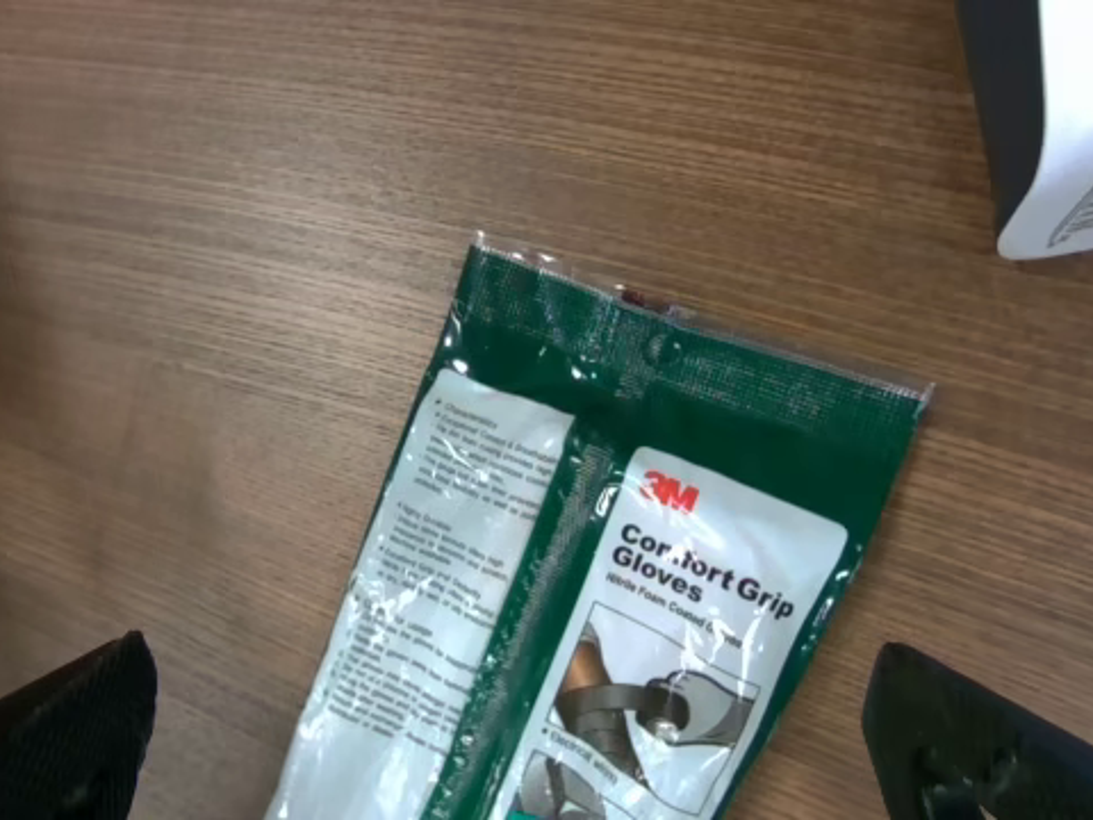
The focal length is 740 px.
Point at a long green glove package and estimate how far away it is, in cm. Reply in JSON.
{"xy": [640, 477], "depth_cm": 21.0}
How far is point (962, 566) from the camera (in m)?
0.200
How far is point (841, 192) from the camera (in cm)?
21.3
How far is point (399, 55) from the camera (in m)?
0.258
